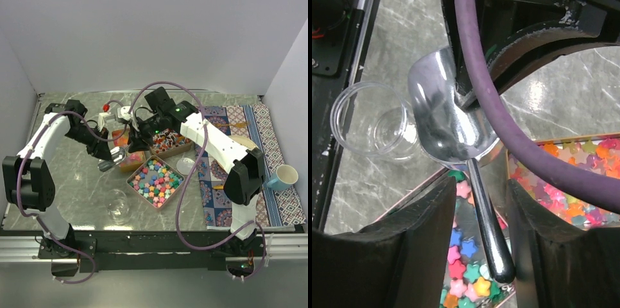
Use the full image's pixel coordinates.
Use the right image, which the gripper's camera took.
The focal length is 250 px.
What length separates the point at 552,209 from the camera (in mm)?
330

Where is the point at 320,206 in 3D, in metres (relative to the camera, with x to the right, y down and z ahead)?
(-0.211, 0.077, 0.385)

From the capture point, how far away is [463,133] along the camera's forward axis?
0.184m

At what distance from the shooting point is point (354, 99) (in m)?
0.400

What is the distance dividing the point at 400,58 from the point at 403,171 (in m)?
0.175

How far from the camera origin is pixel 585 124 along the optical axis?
351mm

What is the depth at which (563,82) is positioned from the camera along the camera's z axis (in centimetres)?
36.2

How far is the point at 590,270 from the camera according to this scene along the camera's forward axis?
3.1 cm

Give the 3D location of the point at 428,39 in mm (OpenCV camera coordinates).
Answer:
(-58, -178, 397)

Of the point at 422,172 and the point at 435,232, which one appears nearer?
the point at 435,232

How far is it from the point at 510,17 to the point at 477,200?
0.296 ft

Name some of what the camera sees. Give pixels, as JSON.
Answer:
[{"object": "small clear glass jar", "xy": [371, 119]}]

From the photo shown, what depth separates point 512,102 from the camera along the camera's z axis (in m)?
0.368

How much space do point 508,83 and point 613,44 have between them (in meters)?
0.070

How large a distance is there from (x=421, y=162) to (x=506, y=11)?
27.6 cm

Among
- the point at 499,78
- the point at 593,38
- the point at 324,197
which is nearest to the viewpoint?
the point at 593,38

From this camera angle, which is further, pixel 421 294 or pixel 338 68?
pixel 338 68

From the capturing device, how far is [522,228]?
7.6 cm
